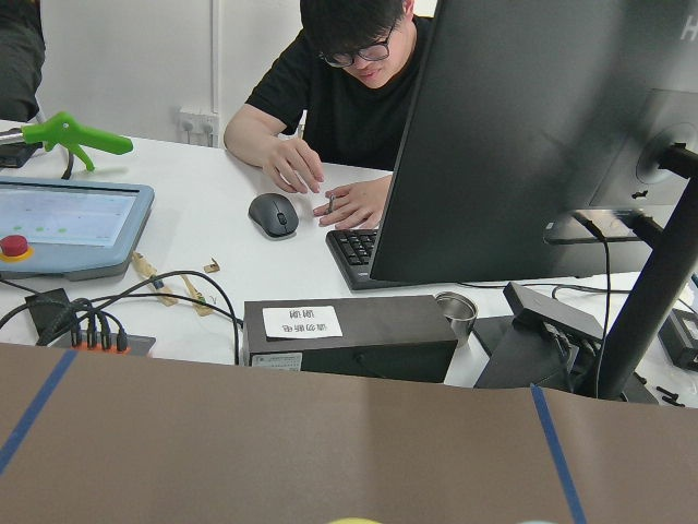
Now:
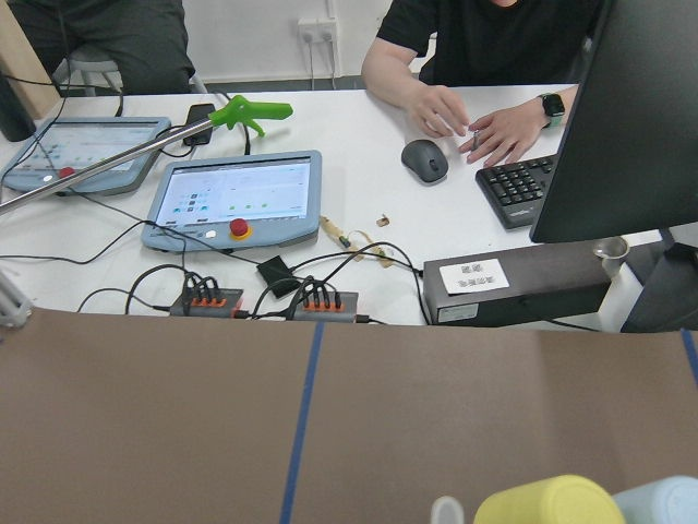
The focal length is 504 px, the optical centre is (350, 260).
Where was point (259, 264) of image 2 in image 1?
[33, 295]
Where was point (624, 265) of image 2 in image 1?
[472, 335]
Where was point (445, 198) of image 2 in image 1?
[289, 254]
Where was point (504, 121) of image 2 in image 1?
[361, 192]
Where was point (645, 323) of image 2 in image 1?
[492, 386]
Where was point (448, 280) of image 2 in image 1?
[271, 322]
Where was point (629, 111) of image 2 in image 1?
[472, 108]
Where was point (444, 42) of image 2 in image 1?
[313, 115]
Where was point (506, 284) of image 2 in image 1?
[339, 333]
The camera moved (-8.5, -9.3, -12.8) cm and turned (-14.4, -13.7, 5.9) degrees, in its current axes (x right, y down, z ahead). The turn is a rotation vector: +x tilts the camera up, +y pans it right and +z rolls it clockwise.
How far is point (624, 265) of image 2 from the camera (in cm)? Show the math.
In image 1: (472, 335)
Lens distortion: small
Corrected for the turn = (472, 335) rotated by (14.4, 13.7, -5.9) degrees = (611, 187)
Parallax in y = 187 - 265 = -78 px
Pixels from centre = 187 - 260 = -73 px
Depth = (focal length * move down - pixels from centre * move ahead) / parallax = (504 * (-9.3) - (-73) * (-12.8)) / (-78) = (-4687.2 - 934.4) / (-78) = -5621.6 / (-78) = 72.1 cm
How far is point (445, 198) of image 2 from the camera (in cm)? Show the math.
In image 1: (289, 254)
Lens distortion: small
Corrected for the turn = (289, 254) rotated by (14.4, 13.7, -5.9) degrees = (403, 124)
Parallax in y = 124 - 198 = -74 px
Pixels from centre = 124 - 260 = -136 px
Depth = (focal length * move down - pixels from centre * move ahead) / parallax = (504 * (-9.3) - (-136) * (-12.8)) / (-74) = (-4687.2 - 1740.8) / (-74) = -6428 / (-74) = 86.9 cm
